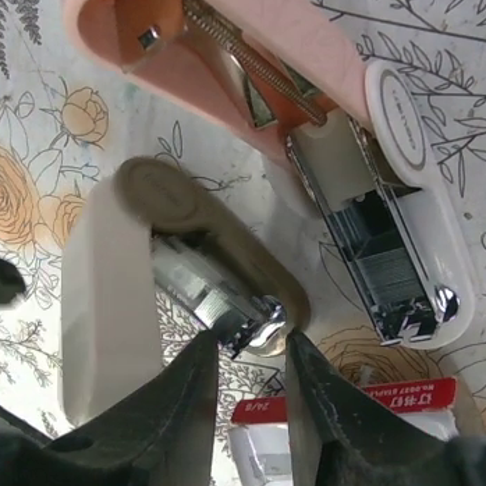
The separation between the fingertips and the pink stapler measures 9 cm.
